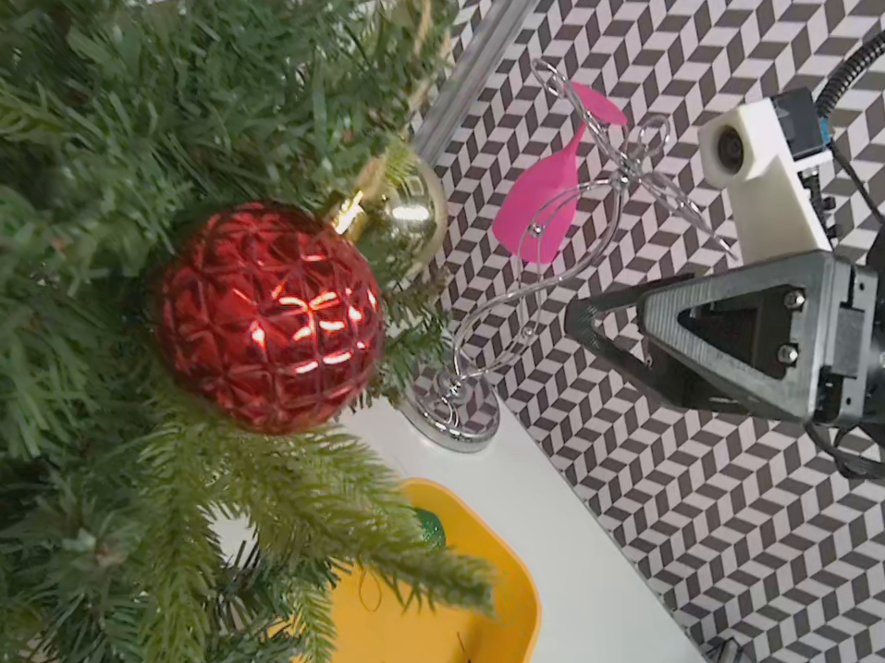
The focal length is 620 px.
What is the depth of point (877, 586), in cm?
67.6
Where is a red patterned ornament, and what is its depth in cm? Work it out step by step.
Location: (269, 313)
Edge pixels: (178, 254), (368, 381)
Apparent size = sqrt((368 - 178)**2 + (381 - 254)**2) = 229 px
True size ~ 5.2 cm
Depth = focal length * true size / apparent size = 620 * 5.2 / 229 = 14.1 cm
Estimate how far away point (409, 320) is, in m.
0.226
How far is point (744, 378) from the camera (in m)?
0.247
